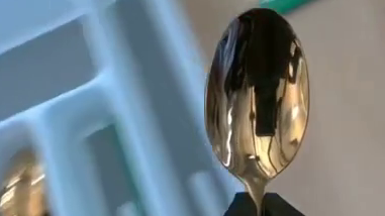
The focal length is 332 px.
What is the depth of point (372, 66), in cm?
25.8
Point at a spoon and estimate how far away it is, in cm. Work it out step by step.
Location: (258, 101)
Edge pixels: (204, 107), (308, 107)
Apparent span = 308 - 204 = 104 px
True span ≈ 3.3 cm
Distance from the camera = focal length × true span / apparent span = 332 × 3.3 / 104 = 10.5 cm
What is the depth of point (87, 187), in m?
0.246
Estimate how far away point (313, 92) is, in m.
0.258
